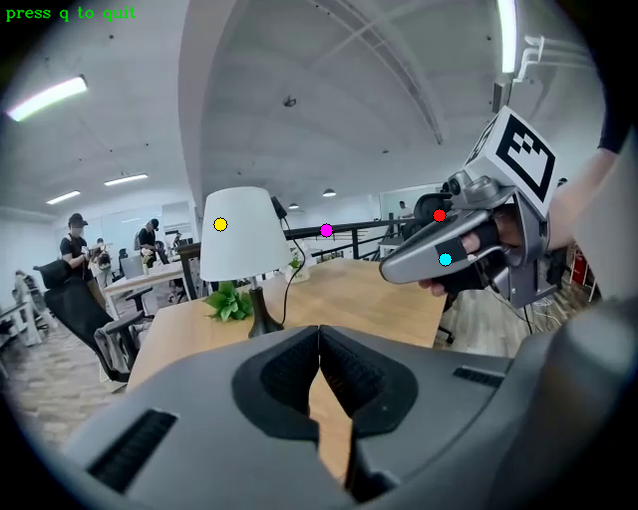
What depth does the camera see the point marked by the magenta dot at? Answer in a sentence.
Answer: The point marked by the magenta dot is at a depth of 1380 mm.
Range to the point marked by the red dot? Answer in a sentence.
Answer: The point marked by the red dot is at a depth of 804 mm.
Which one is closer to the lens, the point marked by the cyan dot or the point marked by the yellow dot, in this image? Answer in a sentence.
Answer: Comparing the point marked by the cyan dot and the point marked by the yellow dot, the smaller distance from the camera belongs to the point marked by the cyan dot.
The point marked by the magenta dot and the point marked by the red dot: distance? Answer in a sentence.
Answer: The Euclidean distance from the point marked by the magenta dot to the point marked by the red dot measures 907 mm.
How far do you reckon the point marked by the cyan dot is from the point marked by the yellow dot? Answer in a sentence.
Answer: Between the point marked by the cyan dot and the point marked by the yellow dot, the distance is 331 mm.
